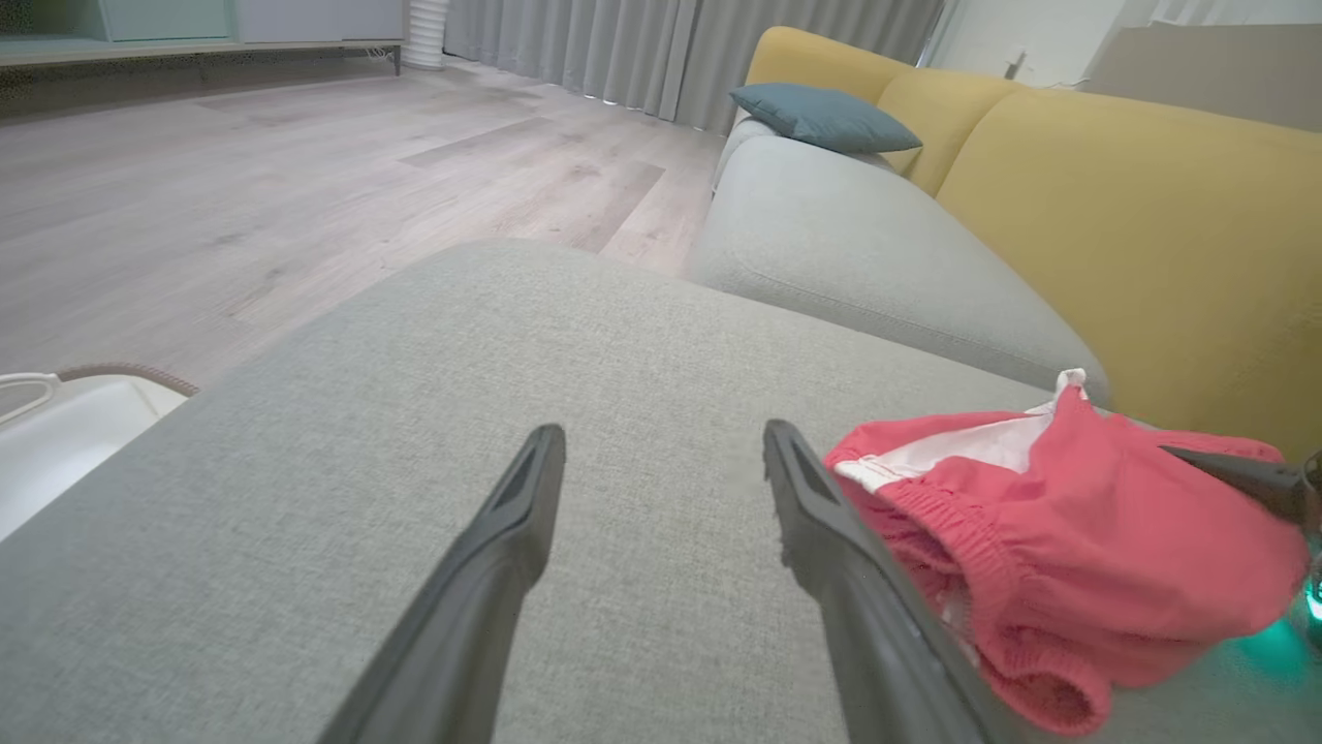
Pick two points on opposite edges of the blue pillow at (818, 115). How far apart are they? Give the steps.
Physical span ~ 64.4 cm
Endpoints: (733, 92), (920, 144)
Apparent span = sqrt((920 - 733)**2 + (144 - 92)**2) = 194 px
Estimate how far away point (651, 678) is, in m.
0.175
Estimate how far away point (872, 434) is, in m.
0.233
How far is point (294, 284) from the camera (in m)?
0.943
